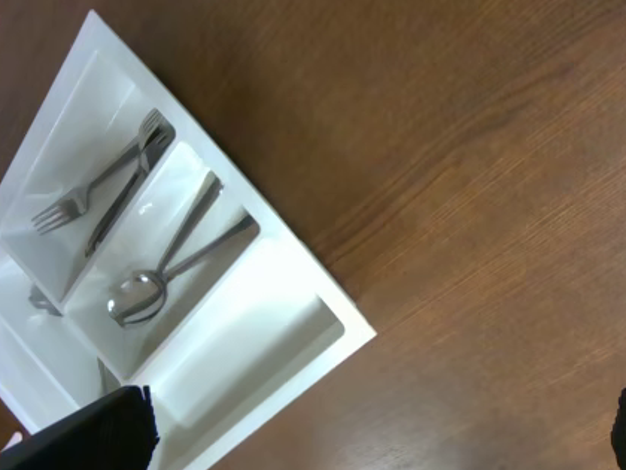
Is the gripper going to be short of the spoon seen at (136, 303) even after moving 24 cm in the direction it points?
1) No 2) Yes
2

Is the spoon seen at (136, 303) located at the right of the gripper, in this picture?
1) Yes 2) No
2

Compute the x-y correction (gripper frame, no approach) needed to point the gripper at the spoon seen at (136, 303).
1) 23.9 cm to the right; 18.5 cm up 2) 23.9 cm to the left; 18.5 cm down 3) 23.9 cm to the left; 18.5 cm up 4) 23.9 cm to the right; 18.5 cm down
2

